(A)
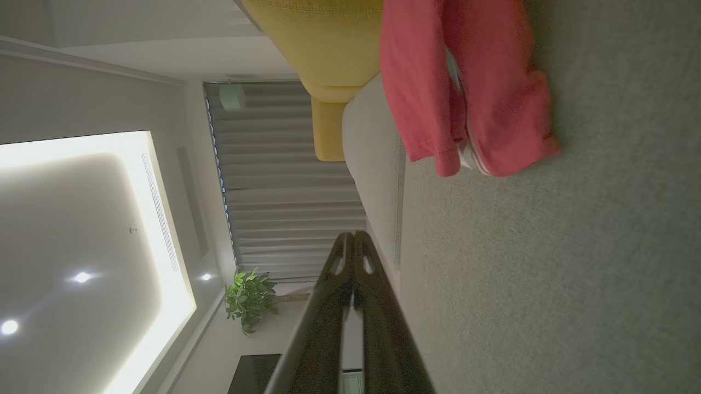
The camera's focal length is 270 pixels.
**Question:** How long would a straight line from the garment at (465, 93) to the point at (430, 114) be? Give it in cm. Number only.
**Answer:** 2

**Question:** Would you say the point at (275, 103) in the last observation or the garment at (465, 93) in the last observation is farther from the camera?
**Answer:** point at (275, 103) in the last observation

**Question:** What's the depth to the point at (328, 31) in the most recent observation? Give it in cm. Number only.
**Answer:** 54

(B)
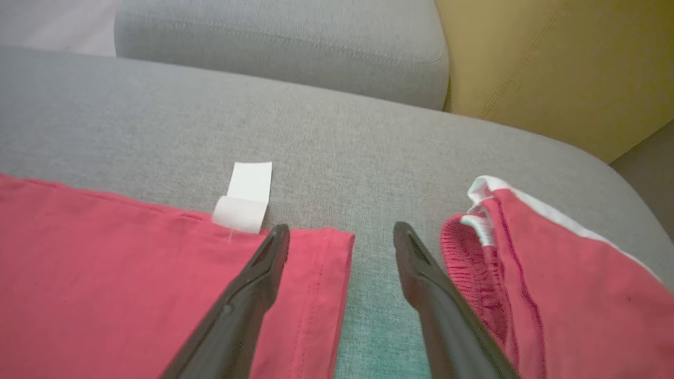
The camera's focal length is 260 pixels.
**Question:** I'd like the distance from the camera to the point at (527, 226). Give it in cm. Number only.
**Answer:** 13

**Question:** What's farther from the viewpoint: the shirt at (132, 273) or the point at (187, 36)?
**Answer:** point at (187, 36)

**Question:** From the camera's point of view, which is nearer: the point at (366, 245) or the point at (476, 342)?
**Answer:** point at (476, 342)

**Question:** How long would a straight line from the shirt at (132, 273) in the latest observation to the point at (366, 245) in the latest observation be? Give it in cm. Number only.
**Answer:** 12

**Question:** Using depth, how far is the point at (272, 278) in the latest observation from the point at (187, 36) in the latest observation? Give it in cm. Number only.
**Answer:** 45

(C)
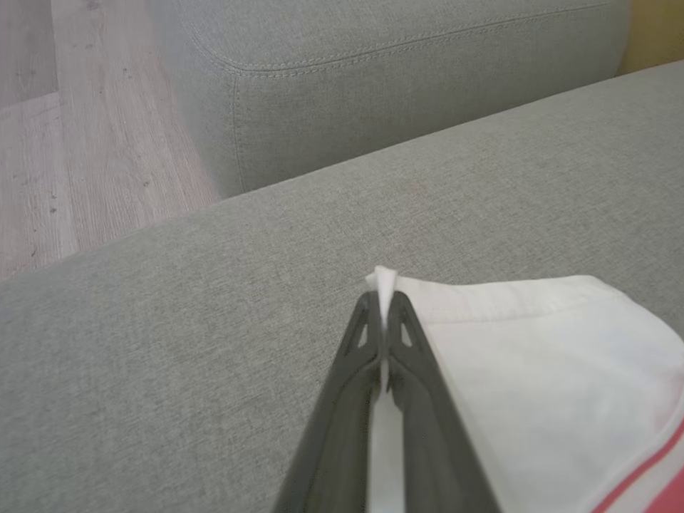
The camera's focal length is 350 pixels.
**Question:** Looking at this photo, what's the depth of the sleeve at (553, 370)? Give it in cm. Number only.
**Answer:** 13

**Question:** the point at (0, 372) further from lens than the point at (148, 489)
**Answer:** Yes

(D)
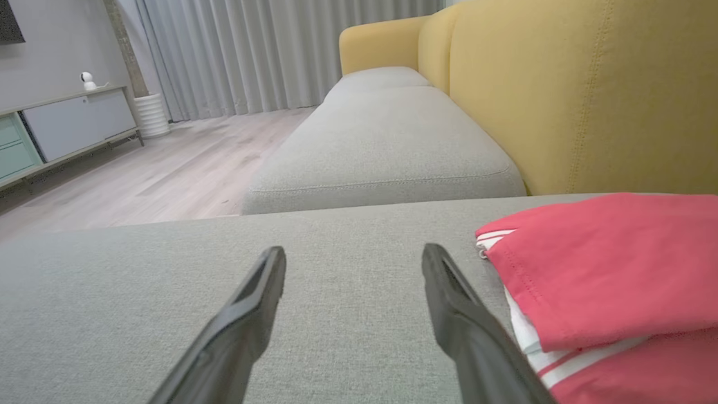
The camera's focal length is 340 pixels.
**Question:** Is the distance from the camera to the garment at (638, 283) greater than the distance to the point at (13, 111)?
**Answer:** No

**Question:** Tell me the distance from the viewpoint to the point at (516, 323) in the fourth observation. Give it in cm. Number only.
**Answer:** 22

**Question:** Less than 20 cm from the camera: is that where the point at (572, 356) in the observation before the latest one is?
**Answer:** Yes

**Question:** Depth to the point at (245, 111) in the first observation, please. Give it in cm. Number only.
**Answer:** 357

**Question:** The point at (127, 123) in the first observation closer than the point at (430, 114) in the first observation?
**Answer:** No

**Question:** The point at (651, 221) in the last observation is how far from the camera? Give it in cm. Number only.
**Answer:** 22

